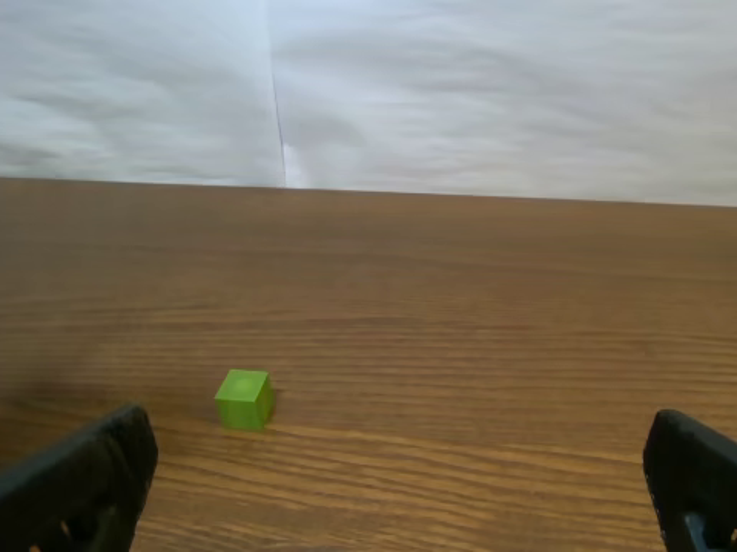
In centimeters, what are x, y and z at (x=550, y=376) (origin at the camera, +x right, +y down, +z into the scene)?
(13.0, 7.2, 35.1)

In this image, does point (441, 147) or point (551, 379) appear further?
point (441, 147)

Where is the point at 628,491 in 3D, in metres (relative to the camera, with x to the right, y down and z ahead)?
(0.146, 0.121, 0.270)

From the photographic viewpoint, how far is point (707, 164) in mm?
565

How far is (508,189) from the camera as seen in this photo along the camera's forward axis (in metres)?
0.623

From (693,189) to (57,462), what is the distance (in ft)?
2.236

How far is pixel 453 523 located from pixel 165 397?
21.2 cm

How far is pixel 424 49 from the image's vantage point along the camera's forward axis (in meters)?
0.553

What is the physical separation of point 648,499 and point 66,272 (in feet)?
1.727

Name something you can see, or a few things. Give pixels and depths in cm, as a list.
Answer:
- green cube (244, 400): 30.7 cm

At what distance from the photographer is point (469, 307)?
1.403 ft

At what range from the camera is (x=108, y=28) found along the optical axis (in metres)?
0.605

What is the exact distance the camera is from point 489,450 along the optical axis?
300 mm

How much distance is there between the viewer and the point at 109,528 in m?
0.089

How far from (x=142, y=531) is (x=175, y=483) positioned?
30mm

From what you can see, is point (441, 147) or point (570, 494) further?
point (441, 147)

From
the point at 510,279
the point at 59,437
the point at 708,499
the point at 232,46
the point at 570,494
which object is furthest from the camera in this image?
the point at 232,46

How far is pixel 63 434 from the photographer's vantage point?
0.328m
